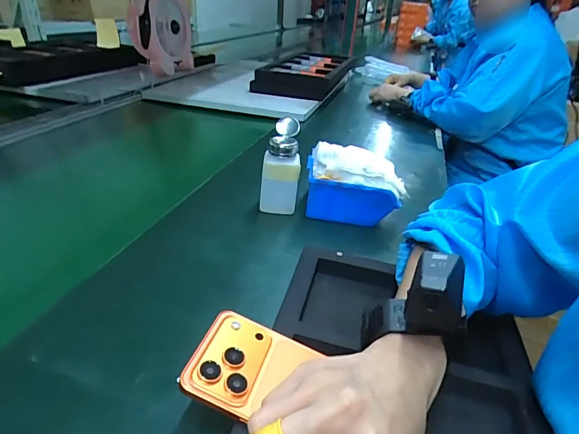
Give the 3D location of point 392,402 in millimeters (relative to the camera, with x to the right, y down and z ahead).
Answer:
(58, 105, 219)

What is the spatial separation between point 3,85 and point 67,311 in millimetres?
845

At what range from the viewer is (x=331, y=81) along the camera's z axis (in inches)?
40.50

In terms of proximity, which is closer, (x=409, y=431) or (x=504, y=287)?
(x=409, y=431)

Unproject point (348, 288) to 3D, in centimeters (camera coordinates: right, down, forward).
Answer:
(6.4, 7.7, 41.9)

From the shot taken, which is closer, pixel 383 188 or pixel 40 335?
pixel 40 335

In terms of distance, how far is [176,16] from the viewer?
108.0 centimetres

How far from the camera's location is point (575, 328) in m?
0.24

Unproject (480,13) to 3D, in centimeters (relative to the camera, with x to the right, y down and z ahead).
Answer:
(48.8, -52.2, 99.0)

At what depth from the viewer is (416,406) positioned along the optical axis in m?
0.23

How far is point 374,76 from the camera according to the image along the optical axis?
134.5 centimetres

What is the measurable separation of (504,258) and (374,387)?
167 mm

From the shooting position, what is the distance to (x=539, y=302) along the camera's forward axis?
31.8 centimetres

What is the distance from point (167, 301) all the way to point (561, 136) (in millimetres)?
1085

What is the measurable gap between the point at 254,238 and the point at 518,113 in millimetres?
790

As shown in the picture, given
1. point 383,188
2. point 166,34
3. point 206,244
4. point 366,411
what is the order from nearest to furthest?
point 366,411, point 206,244, point 383,188, point 166,34

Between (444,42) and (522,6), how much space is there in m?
1.45

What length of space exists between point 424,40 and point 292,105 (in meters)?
1.74

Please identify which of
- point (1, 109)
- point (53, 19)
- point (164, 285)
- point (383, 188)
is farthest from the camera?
point (53, 19)

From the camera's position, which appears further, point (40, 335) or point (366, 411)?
point (40, 335)

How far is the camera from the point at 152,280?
0.40 meters

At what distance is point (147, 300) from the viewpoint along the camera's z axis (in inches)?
14.83

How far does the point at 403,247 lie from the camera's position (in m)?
0.37
